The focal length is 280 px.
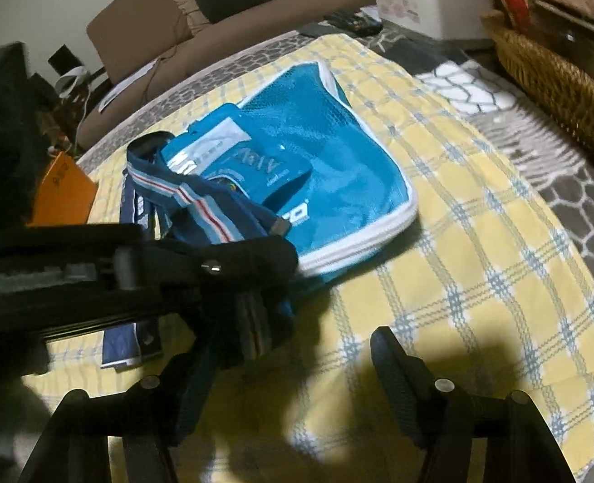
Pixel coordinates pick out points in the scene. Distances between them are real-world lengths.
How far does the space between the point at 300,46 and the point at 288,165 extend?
344 millimetres

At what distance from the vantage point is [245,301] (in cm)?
10.8

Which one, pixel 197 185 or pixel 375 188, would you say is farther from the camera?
pixel 197 185

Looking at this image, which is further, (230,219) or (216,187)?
(216,187)

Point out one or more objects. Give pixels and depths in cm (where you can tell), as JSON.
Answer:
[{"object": "yellow checked cloth", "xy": [485, 279], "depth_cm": 12.1}, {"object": "turquoise mesh zip pouch", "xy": [340, 189]}]

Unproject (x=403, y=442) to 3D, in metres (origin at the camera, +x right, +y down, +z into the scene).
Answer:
(0.048, 0.089, 0.094)

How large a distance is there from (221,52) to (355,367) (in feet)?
3.462

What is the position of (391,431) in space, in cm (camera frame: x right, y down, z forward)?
(4.3, 8.5, 9.9)

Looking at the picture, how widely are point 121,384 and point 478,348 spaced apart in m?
0.233

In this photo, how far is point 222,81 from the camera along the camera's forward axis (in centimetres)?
40.7

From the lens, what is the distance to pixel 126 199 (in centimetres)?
26.9

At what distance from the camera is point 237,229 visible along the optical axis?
0.464ft

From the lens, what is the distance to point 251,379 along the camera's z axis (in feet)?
0.444

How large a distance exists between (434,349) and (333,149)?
131 millimetres

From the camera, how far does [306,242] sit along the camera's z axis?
15.5 cm

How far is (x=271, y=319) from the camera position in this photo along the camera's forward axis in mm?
116

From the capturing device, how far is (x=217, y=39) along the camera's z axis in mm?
797

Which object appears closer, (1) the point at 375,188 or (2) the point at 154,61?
(1) the point at 375,188
